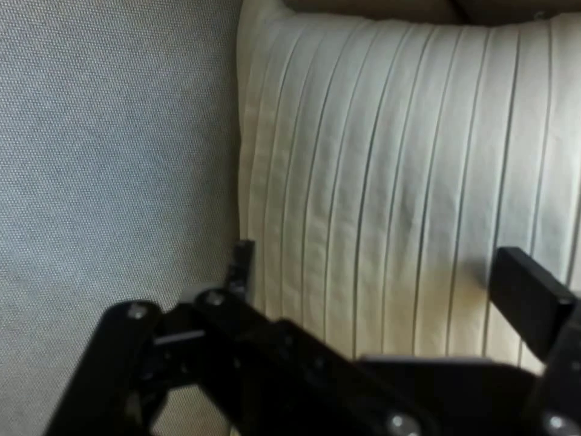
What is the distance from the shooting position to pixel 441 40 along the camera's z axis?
19.7 centimetres

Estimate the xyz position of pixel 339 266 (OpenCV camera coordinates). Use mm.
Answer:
(22, 22, 198)

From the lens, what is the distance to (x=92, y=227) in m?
0.253

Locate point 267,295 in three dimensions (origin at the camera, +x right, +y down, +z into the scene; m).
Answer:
(-0.012, 0.040, 0.228)

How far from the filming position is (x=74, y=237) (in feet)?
0.820

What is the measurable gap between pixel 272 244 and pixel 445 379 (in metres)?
0.137

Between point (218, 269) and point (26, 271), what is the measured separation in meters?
0.111

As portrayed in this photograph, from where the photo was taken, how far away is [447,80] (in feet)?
0.602

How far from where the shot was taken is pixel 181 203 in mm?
272

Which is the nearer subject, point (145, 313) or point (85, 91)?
point (145, 313)

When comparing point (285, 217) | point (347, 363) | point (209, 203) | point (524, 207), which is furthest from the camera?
point (209, 203)

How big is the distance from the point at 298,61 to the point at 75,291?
0.594 feet

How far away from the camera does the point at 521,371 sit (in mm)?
95

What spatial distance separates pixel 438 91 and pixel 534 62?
0.036 m

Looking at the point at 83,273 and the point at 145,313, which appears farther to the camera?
the point at 83,273

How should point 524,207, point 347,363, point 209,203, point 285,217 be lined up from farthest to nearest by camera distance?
point 209,203 → point 285,217 → point 524,207 → point 347,363

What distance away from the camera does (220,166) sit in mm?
277

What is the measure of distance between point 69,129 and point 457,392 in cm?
22.6

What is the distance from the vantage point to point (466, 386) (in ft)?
0.291

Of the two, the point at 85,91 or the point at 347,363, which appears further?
the point at 85,91

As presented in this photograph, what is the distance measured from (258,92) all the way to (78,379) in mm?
174

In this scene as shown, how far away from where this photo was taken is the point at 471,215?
0.170 metres

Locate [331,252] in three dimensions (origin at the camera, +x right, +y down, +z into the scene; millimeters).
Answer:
(19, 16, 199)
